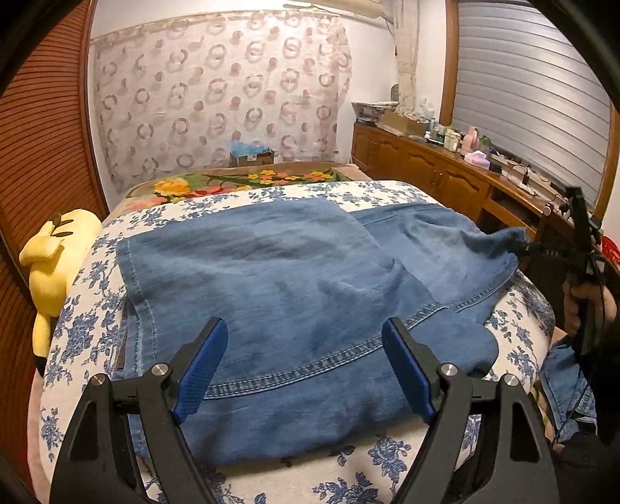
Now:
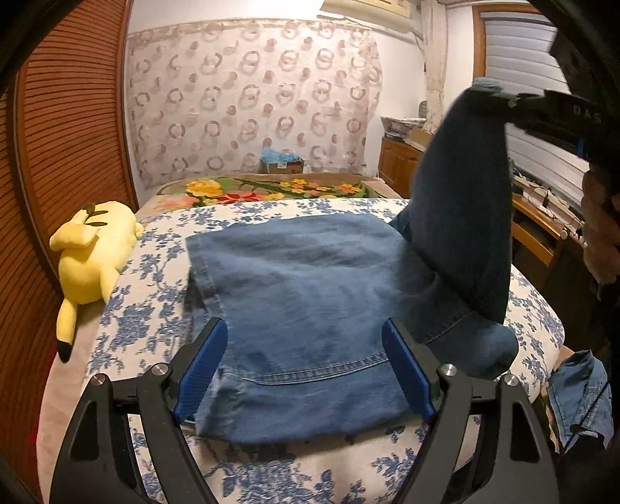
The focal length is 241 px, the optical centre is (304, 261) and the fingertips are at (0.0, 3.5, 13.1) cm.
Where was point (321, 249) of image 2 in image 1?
[257, 241]
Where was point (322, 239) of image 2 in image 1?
[259, 230]
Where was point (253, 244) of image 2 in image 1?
[184, 241]
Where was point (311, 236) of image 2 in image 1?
[247, 227]
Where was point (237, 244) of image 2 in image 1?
[167, 243]
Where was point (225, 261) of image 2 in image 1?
[153, 263]
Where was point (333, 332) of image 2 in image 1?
[266, 338]
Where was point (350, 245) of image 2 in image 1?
[291, 234]
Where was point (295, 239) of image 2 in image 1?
[229, 233]
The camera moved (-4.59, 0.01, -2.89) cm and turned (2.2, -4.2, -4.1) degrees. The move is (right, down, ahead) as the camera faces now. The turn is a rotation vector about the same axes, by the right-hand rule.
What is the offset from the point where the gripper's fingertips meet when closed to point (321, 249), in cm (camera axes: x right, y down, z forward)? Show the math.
Same point in image 1: (257, 241)
Lens distortion: small
Corrected for the turn = (257, 241) rotated by (-2.2, 4.2, 4.1) degrees = (276, 248)
Disparity in x = 276 - 321 = -45 px
Pixels from centre = 276 - 304 = -28 px
Depth = (focal length * move right - pixels from centre * move ahead) / disparity = (241 * (-4.59) - (-28) * (-2.89)) / (-45) = (-1106.19 - 80.92) / (-45) = -1187.11 / (-45) = 26.4 cm
Right of the camera = (x - centre x) * depth / focal length = (321 - 304) * 26.4 / 241 = 1.9 cm
Down from the camera = (y - centre y) * depth / focal length = (249 - 261) * 26.4 / 241 = -1.3 cm
Offset = (right, down, depth) - fingertips = (1.9, -1.3, 26.4) - (0.0, 3.5, 13.1) = (1.9, -4.8, 13.3) cm
Would the fingertips close on that exact spot? no
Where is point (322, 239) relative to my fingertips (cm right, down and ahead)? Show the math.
Same point in image 1: (259, 230)
Lens distortion: small
Corrected for the turn = (259, 230) rotated by (-2.2, 4.2, 4.1) degrees = (279, 237)
Disparity in x = 279 - 322 = -43 px
Pixels from centre = 279 - 304 = -25 px
Depth = (focal length * move right - pixels from centre * move ahead) / disparity = (241 * (-4.59) - (-25) * (-2.89)) / (-43) = (-1106.19 - 72.25) / (-43) = -1178.44 / (-43) = 27.4 cm
Right of the camera = (x - centre x) * depth / focal length = (322 - 304) * 27.4 / 241 = 2.0 cm
Down from the camera = (y - centre y) * depth / focal length = (239 - 261) * 27.4 / 241 = -2.5 cm
Offset = (right, down, depth) - fingertips = (2.0, -2.5, 27.4) - (0.0, 3.5, 13.1) = (2.0, -6.0, 14.3) cm
Would the fingertips close on that exact spot? no
